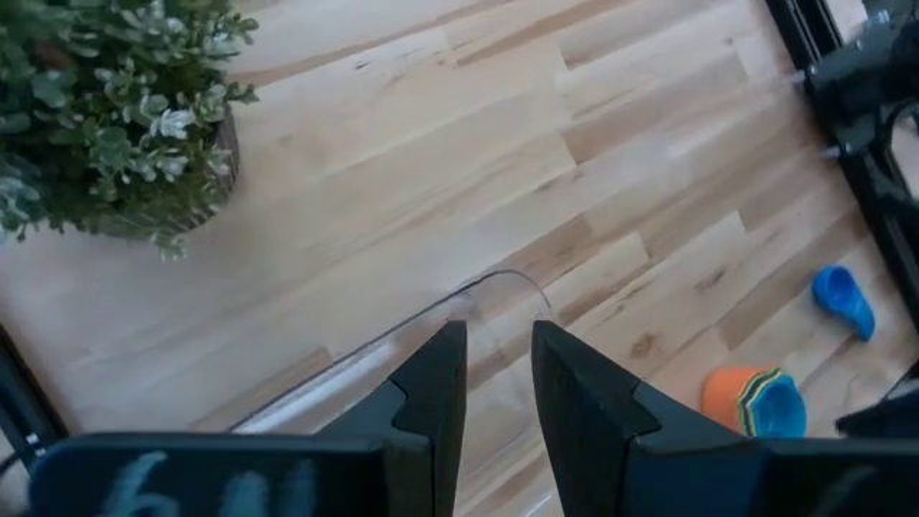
Before approaching the small potted plant, how far must I move horizontally and vertically to be lined up?
1. 15 cm right, 3 cm up 2. 15 cm right, 3 cm down 3. 15 cm left, 3 cm down 4. 15 cm left, 3 cm up
4. 15 cm left, 3 cm up
Can you tell how far the small potted plant is from the camera?
1. 51 cm 2. 85 cm 3. 18 cm 4. 31 cm
3. 18 cm
